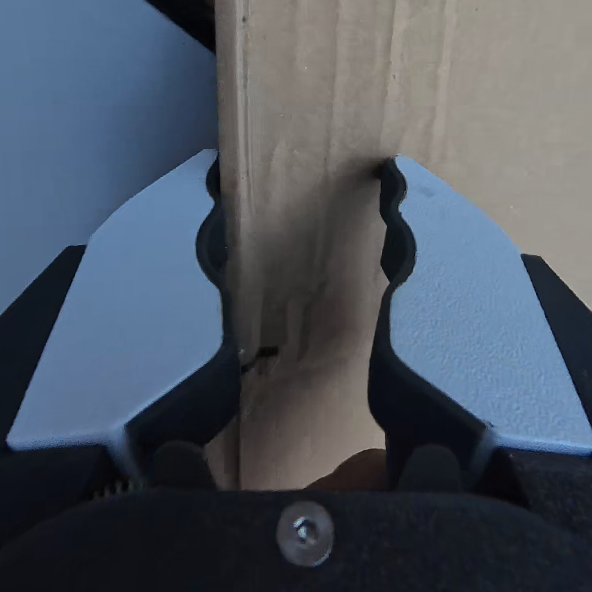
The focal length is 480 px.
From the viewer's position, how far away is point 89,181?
0.193m

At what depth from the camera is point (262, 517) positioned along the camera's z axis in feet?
0.183

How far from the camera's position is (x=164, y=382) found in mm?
72

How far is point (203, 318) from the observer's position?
0.262 feet

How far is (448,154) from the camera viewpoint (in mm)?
161

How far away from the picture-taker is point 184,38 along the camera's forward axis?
0.178 meters

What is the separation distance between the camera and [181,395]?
2.78 inches

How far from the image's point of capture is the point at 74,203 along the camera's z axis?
0.641ft

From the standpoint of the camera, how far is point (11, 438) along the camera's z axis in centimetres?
6.6
